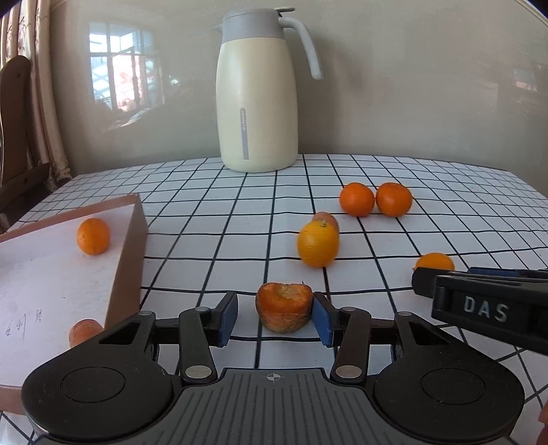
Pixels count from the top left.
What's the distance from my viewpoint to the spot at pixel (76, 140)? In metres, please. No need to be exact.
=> In camera coordinates, the spot at pixel (76, 140) has a depth of 0.50 m.
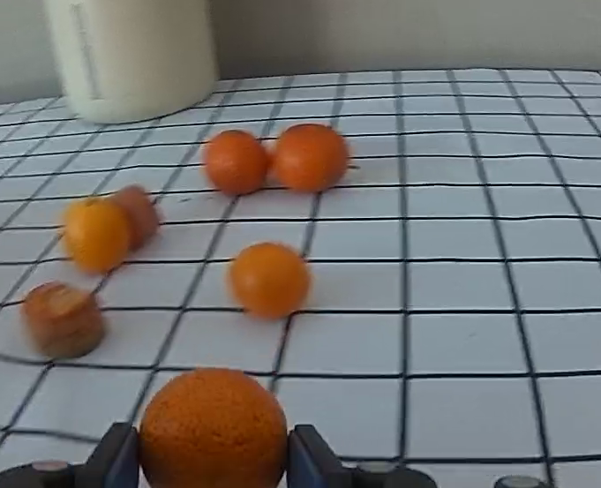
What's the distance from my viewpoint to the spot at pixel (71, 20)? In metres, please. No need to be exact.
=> In camera coordinates, the spot at pixel (71, 20) has a depth of 0.48 m.
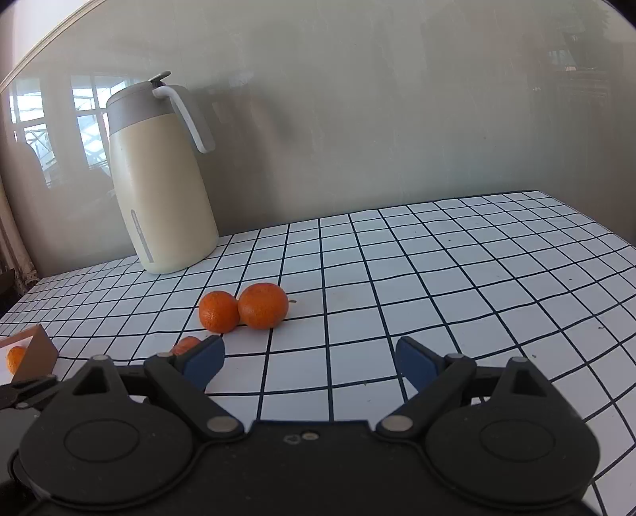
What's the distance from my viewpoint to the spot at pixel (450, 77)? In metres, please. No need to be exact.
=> In camera coordinates, the spot at pixel (450, 77) has a depth of 0.38 m.
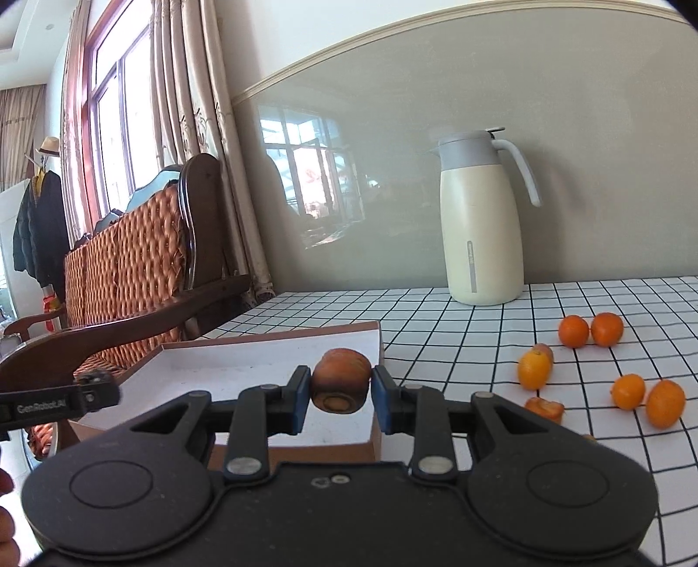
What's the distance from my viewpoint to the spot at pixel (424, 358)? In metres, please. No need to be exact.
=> In camera coordinates, the spot at pixel (424, 358) has a depth of 0.38 m.
